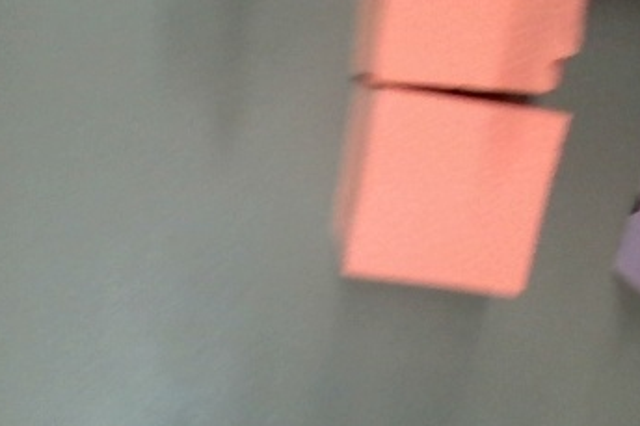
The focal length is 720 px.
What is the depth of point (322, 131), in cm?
28.0
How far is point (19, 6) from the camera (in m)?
0.27
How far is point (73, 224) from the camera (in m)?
0.29
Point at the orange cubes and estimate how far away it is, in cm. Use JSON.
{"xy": [445, 186], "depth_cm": 22.4}
